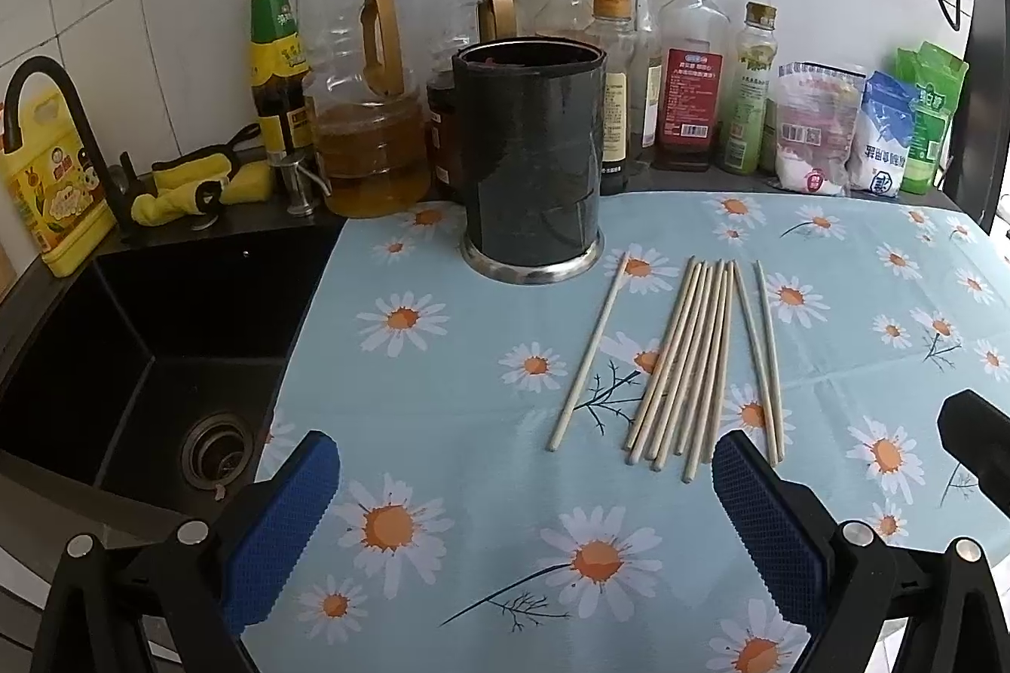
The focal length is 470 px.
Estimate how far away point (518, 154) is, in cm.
28.9
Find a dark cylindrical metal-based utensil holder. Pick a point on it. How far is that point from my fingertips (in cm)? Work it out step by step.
Where the fingertips would meet: pixel (521, 426), depth ~ 13.1 cm
Dark cylindrical metal-based utensil holder: pixel (531, 98), depth ~ 26.1 cm
Ahead = object depth - fingertip depth = 26.1 - 13.1 = 13.0 cm
Right of the fingertips ~ 0.5 cm
Down from the fingertips ~ -15.9 cm
Total distance = sqrt(ahead**2 + right**2 + down**2) = sqrt(13.0**2 + 0.5**2 + (-15.9)**2) = 20.5 cm
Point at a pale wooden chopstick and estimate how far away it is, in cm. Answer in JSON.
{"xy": [619, 279], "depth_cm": 35.0}
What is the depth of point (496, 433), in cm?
25.6
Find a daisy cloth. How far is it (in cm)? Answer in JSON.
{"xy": [485, 581], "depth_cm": 19.2}
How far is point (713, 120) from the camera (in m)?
0.451
